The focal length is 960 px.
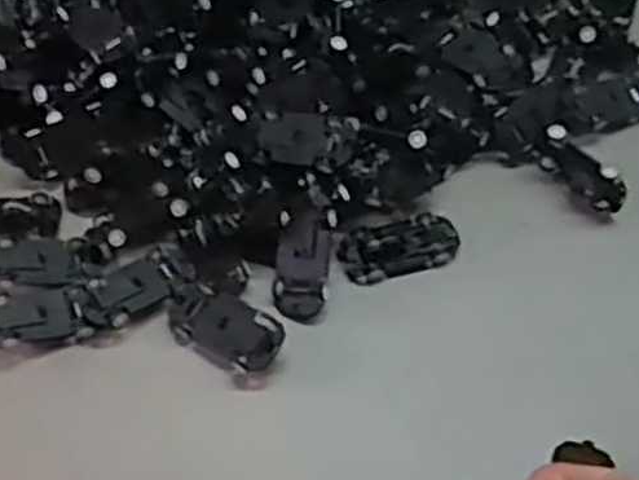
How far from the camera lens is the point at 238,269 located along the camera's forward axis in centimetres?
52.3

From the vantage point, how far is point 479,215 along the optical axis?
0.564 meters

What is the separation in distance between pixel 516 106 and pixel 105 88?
253 millimetres

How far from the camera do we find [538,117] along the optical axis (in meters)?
0.601

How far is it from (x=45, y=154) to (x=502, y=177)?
0.897 ft

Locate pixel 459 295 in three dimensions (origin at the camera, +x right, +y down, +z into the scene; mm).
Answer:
(78, 31, 539)

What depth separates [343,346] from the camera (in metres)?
0.505

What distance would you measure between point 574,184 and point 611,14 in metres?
0.167

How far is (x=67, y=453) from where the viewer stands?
47.7cm

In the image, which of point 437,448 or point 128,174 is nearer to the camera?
point 437,448

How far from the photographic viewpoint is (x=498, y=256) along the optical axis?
557 mm

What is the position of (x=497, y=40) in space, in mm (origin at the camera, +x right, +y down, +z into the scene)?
(114, -128, 628)

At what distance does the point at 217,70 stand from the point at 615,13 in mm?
287

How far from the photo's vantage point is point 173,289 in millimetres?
514

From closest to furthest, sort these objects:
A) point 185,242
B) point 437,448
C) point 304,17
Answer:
point 437,448
point 185,242
point 304,17

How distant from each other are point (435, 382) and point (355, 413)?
5.0 centimetres

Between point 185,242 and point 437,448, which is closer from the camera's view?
point 437,448

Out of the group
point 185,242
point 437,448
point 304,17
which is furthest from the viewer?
point 304,17

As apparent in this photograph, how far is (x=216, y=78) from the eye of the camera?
1.889 ft

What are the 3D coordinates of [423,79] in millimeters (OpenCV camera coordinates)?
(64, -99, 603)

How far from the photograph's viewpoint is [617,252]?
0.569 metres

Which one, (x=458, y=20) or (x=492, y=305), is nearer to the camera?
(x=492, y=305)

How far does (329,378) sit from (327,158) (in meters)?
0.123
